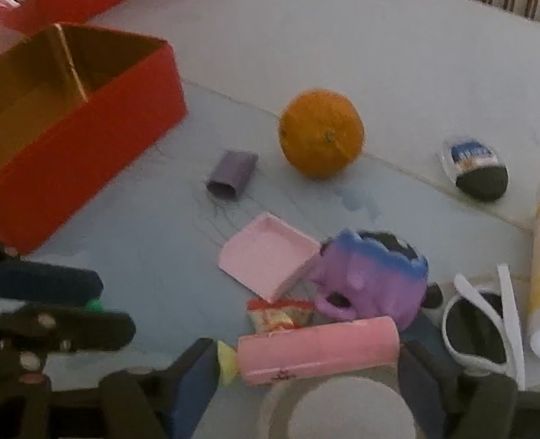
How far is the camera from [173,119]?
0.37 meters

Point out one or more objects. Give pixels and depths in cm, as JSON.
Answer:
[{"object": "pink tube", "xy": [319, 350], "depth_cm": 13.8}, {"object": "white sunglasses", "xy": [481, 320], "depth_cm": 22.4}]

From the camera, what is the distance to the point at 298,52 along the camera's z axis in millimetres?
436

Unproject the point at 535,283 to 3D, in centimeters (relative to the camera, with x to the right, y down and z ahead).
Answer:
(12.7, 3.0, 21.1)

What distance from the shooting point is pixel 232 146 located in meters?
0.35

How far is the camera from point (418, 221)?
0.927 ft

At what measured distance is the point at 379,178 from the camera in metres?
0.31

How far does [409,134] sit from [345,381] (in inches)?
7.98

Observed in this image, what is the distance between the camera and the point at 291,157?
302 millimetres

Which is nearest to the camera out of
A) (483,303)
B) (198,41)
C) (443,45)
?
(483,303)

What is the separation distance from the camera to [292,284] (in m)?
0.26

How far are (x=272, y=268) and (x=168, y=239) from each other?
0.231ft

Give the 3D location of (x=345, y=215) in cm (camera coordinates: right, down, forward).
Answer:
(4.5, -0.3, 29.3)

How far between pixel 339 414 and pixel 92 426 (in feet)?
0.42

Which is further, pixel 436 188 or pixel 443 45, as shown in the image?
pixel 443 45

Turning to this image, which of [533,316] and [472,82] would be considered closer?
[533,316]

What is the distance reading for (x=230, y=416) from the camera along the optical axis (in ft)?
0.71

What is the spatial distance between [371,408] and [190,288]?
0.408ft
